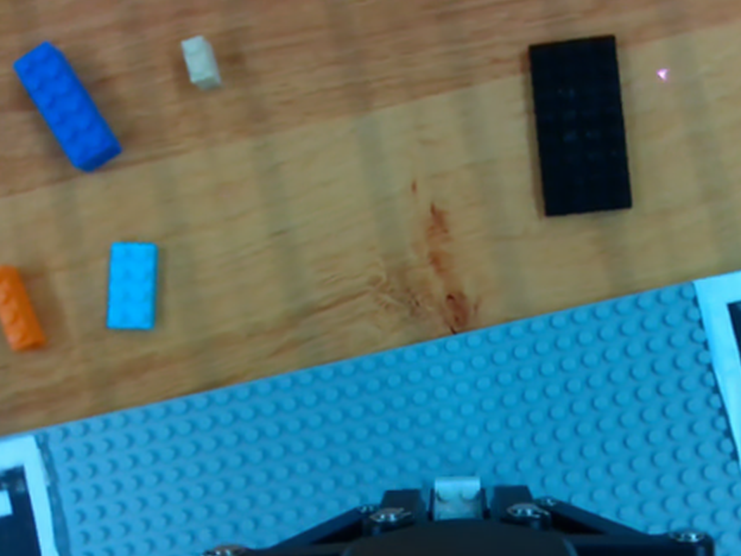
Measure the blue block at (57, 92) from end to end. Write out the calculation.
True size ~ 5.0 cm
Edge pixels: (31, 50), (101, 163)
Size in pixels = sqrt((101 - 31)**2 + (163 - 50)**2) = 133 px
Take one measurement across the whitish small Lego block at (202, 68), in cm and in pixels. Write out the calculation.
True size ~ 1.9 cm
Edge pixels: (194, 37), (208, 88)
Size in pixels = sqrt((208 - 194)**2 + (88 - 37)**2) = 53 px
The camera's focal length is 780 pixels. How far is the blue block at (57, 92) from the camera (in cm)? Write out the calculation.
Depth = focal length * true size / size in pixels = 780 * 5.0 / 133 = 29.3 cm
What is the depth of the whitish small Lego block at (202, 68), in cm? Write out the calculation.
Depth = focal length * true size / size in pixels = 780 * 1.9 / 53 = 28.0 cm
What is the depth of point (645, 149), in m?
0.289
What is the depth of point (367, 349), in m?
0.293
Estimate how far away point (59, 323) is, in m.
0.300
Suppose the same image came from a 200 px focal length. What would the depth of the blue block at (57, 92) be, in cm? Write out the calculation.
Depth = focal length * true size / size in pixels = 200 * 5.0 / 133 = 7.5 cm
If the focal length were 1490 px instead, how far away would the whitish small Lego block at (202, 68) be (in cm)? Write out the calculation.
Depth = focal length * true size / size in pixels = 1490 * 1.9 / 53 = 53.4 cm
